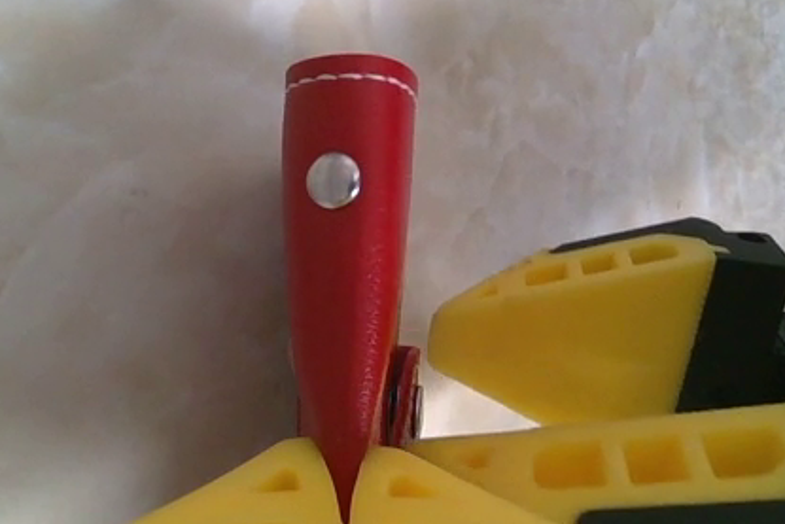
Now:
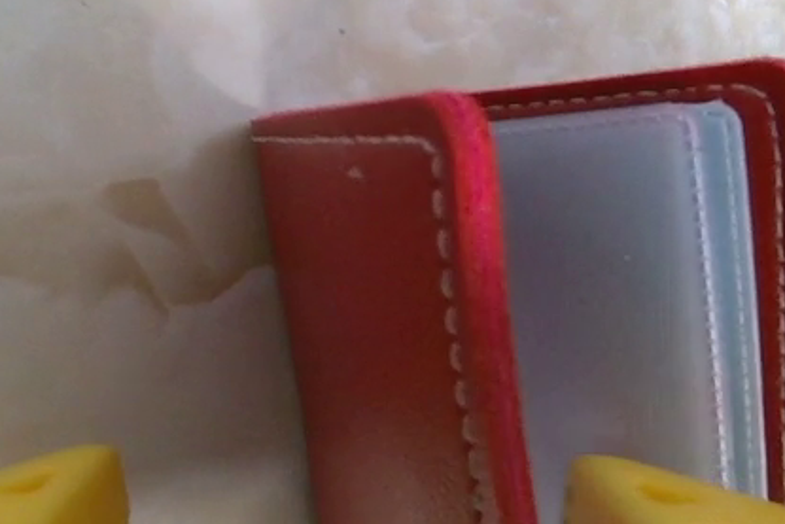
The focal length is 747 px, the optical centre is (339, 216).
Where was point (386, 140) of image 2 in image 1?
moved
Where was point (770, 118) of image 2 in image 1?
moved
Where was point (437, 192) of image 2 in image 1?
moved
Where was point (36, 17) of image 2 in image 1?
out of view
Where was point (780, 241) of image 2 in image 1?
moved
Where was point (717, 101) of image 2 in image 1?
moved
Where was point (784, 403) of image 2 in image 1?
moved
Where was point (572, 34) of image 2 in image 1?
out of view
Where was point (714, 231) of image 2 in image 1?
moved
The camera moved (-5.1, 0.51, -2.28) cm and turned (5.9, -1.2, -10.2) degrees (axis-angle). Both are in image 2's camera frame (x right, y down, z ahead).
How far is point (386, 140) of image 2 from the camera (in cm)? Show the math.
Same point in image 1: it moved, so can't triangulate
Depth by eye ~ 8.2 cm
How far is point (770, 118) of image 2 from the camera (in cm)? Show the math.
Same point in image 1: it moved, so can't triangulate
Depth by eye ~ 8.4 cm
